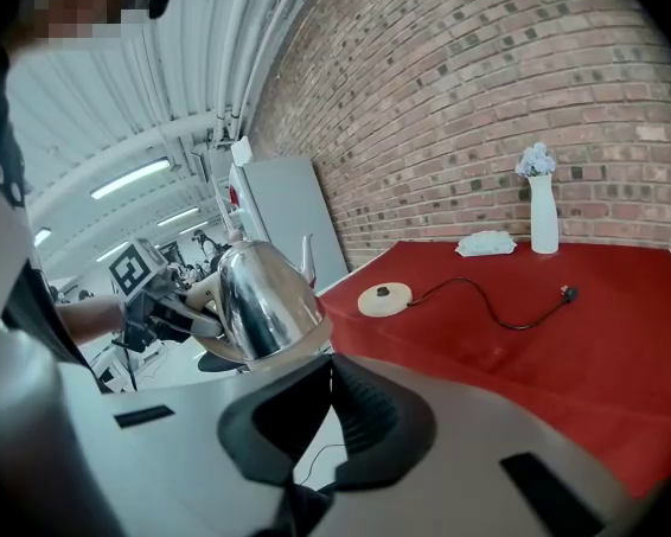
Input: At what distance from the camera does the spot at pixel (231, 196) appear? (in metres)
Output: About 1.138 metres from the camera.
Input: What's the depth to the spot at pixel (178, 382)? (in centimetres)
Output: Estimated at 149.0 centimetres.
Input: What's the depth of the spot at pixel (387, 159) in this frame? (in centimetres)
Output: Looks like 81.9 centimetres.
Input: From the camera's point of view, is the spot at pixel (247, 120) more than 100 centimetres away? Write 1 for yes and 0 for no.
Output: 1
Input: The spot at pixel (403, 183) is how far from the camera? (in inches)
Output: I'd estimate 32.2 inches.
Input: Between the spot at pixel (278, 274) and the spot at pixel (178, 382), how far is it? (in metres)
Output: Just about 2.575 metres.
